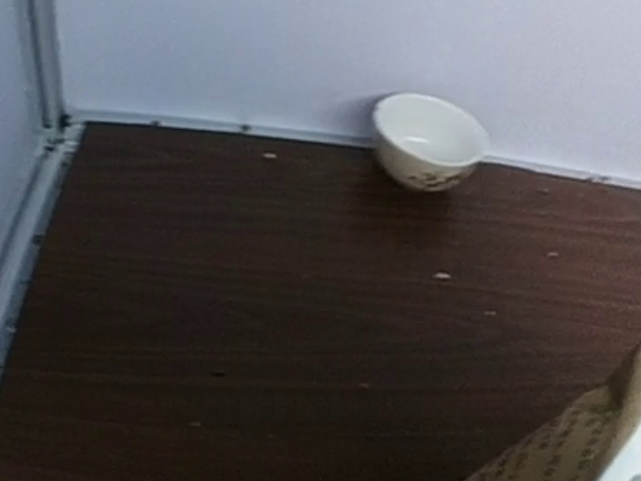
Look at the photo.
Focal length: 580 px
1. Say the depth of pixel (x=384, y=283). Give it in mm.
508
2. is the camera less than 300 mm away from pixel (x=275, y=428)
Nope.
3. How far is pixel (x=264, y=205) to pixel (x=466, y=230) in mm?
202
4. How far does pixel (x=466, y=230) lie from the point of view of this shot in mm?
576
